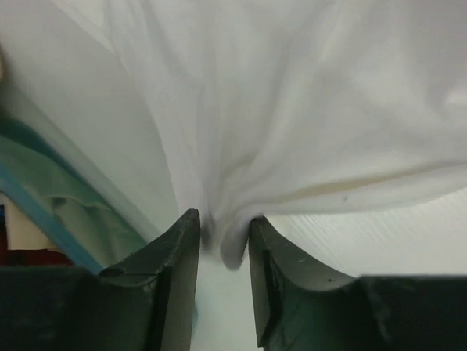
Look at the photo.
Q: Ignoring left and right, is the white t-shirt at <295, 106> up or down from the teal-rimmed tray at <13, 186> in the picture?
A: up
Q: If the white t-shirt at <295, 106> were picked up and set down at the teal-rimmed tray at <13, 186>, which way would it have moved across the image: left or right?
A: left
